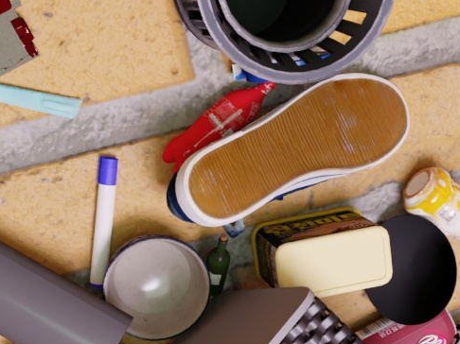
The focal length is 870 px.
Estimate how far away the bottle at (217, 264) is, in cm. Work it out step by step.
Opposite edges: (224, 233), (210, 295)
Physical span ≈ 6.9 cm
Span in pixels = sqrt((224 - 210)^2 + (295 - 233)^2) = 64 px
Depth = focal length * physical span / span in pixels = 870 * 6.9 / 64 = 93.8 cm
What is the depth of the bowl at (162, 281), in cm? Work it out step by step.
Opposite edges: (103, 287), (210, 287)
Physical span ≈ 11.6 cm
Span in pixels = 210 - 103 = 107 px
Depth = focal length * physical span / span in pixels = 870 * 11.6 / 107 = 94.3 cm
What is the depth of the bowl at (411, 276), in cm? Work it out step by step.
Opposite edges: (410, 214), (410, 325)
Physical span ≈ 12.7 cm
Span in pixels = 325 - 214 = 111 px
Depth = focal length * physical span / span in pixels = 870 * 12.7 / 111 = 99.5 cm
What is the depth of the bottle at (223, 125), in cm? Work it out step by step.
Opposite edges: (162, 159), (275, 84)
Physical span ≈ 14.3 cm
Span in pixels = sqrt((275 - 162)^2 + (159 - 84)^2) = 136 px
Depth = focal length * physical span / span in pixels = 870 * 14.3 / 136 = 91.5 cm
